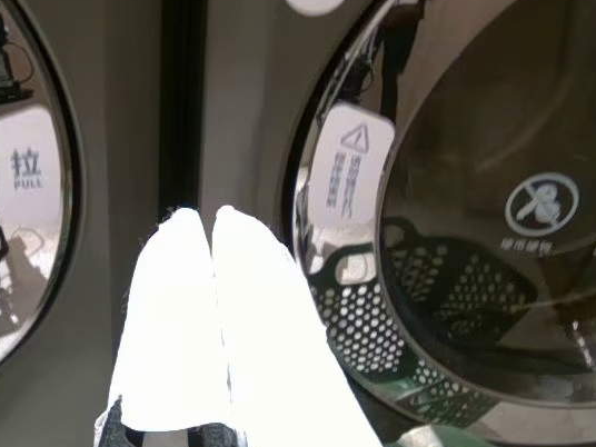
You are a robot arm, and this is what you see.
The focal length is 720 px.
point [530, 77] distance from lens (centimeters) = 55.6
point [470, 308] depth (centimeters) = 67.5
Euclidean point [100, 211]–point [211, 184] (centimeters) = 9.4
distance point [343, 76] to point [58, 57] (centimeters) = 20.0
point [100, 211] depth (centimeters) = 58.6
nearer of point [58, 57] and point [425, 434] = point [58, 57]
